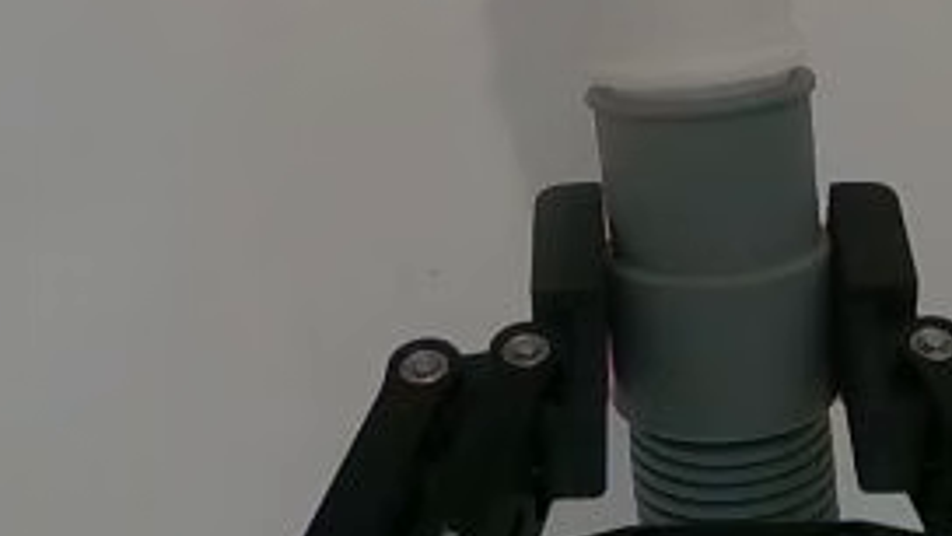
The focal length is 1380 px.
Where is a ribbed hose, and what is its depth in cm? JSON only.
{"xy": [768, 474], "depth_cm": 15.2}
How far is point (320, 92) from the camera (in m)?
0.249
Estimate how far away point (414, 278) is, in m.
0.251
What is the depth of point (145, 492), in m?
0.262
